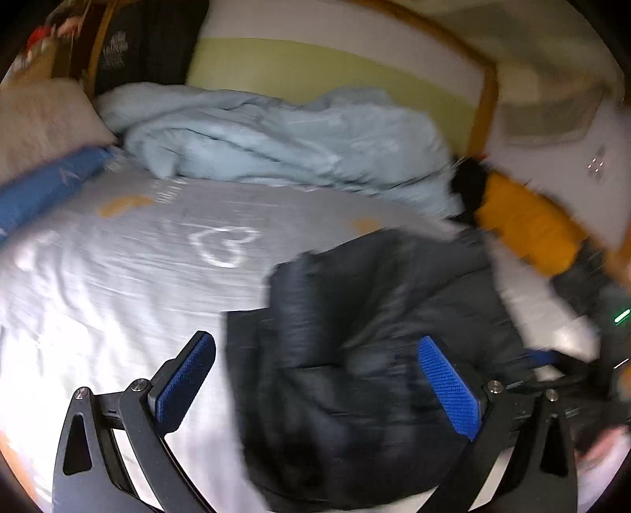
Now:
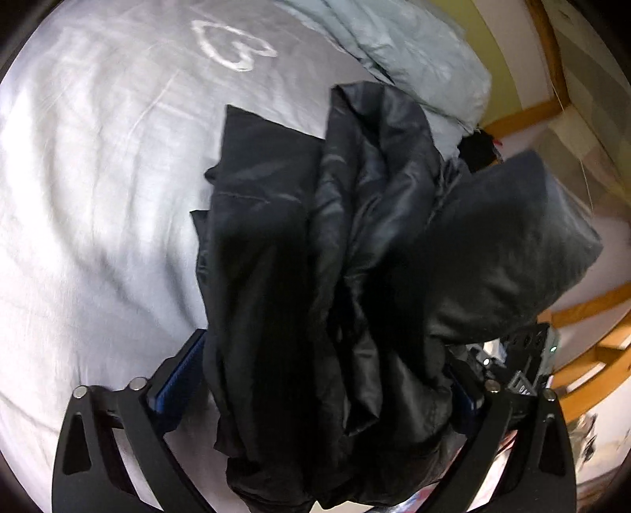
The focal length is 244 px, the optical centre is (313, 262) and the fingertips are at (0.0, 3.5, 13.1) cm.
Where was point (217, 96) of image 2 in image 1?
[226, 294]
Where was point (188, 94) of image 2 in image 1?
[209, 300]
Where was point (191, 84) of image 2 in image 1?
[208, 292]
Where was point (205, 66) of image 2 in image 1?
[212, 274]
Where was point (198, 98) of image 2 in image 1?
[216, 300]
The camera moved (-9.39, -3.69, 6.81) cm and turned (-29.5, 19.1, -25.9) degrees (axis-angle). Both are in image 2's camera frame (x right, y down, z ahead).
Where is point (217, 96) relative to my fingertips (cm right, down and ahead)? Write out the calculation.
Same point in image 1: (226, 294)
Lens distortion: too large to triangulate
Depth ≈ 13.7 cm
Right of the camera ≈ -7.1 cm
Down from the camera ≈ -12.1 cm
From the fingertips = (right, down, depth) − fingertips = (-7.1, -12.1, 13.7) − (0.0, 3.5, 13.1) = (-7.1, -15.6, 0.6) cm
Is that point where the fingertips would close? no
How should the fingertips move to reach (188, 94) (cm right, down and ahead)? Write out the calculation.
Same point in image 1: (209, 300)
Lens distortion: too large to triangulate
Depth ≈ 11.8 cm
Right of the camera ≈ -8.4 cm
Down from the camera ≈ -11.3 cm
From the fingertips = (right, down, depth) − fingertips = (-8.4, -11.3, 11.8) − (0.0, 3.5, 13.1) = (-8.4, -14.8, -1.3) cm
Is that point where the fingertips would close? no
